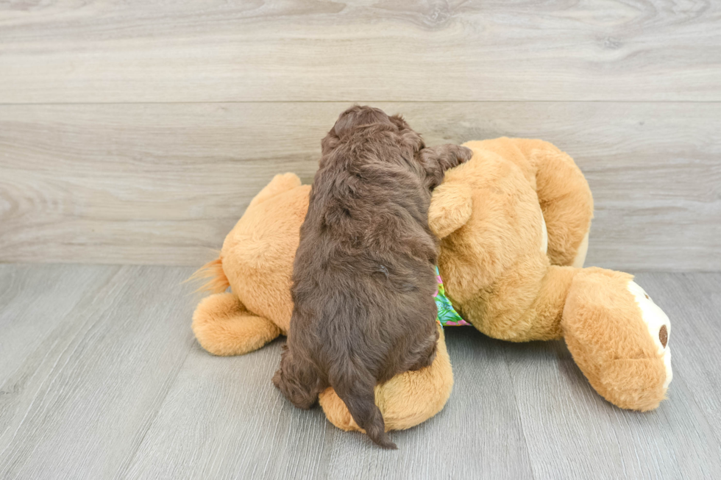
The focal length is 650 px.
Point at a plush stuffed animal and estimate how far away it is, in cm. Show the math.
Location: (480, 274)
Endpoints: (200, 270), (641, 289)
Apparent size = √((641 - 200)² + (289 - 270)²) = 441 px
Physical size ≈ 40.0 cm
Distance from the camera = focal length × physical size / apparent size = 650 × 40.0 / 441 = 59.0 cm
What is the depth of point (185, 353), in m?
0.675
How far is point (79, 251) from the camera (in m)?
0.850
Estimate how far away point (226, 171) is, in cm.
76.7
